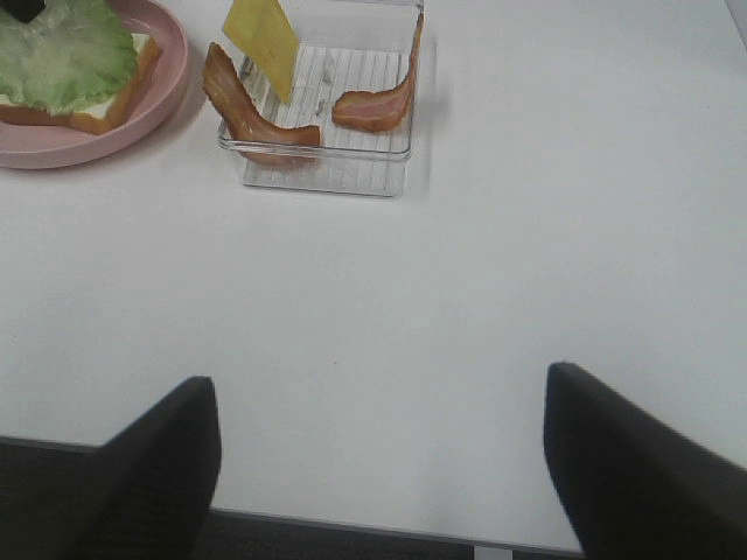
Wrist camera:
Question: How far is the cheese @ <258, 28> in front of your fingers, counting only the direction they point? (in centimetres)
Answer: 38.5 centimetres

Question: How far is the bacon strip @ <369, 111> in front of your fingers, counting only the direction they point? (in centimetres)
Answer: 36.9 centimetres

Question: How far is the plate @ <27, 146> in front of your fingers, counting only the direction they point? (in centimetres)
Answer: 35.0 centimetres

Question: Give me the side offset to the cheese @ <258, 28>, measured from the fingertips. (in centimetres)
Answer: left 8.0 centimetres

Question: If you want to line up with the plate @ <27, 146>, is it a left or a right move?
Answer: left

